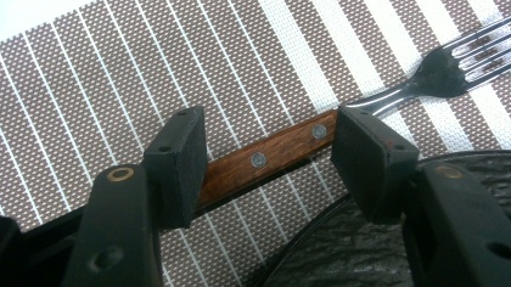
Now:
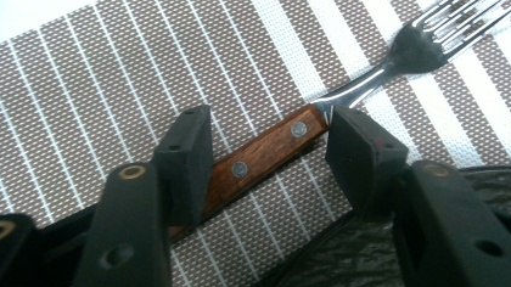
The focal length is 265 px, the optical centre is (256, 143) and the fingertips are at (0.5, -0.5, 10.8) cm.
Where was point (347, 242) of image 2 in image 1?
[346, 221]
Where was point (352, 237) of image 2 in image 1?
[351, 217]
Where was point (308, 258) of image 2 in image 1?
[310, 236]
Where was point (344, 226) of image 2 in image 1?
[344, 206]
